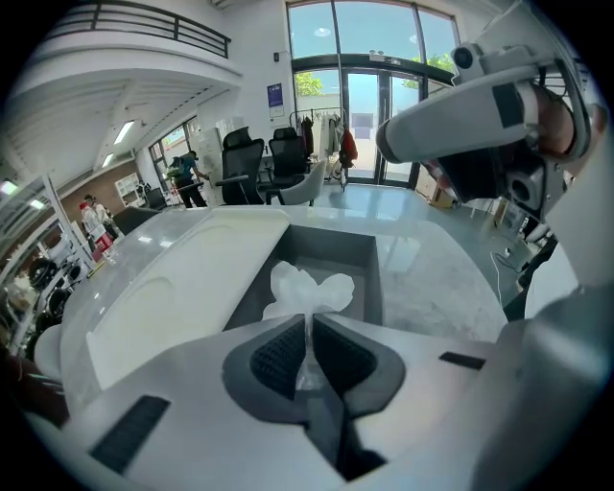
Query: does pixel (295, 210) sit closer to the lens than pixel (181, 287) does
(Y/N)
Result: N
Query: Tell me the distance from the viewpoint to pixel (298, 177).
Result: around 126.8 cm
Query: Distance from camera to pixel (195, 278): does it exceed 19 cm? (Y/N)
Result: N
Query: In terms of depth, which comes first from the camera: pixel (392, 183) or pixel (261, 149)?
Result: pixel (261, 149)
